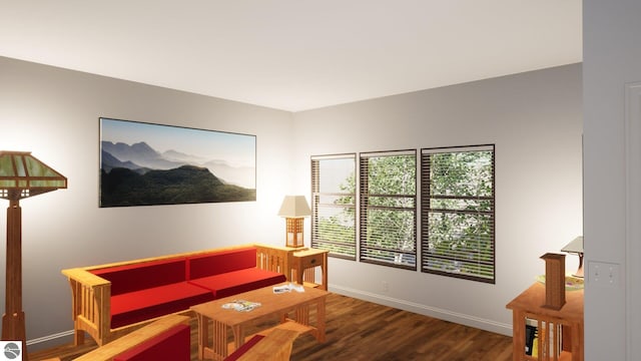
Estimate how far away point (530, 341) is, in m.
3.061
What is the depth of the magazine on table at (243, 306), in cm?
355.9
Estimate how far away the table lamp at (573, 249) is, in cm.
319.5
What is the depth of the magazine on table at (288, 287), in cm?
410.5
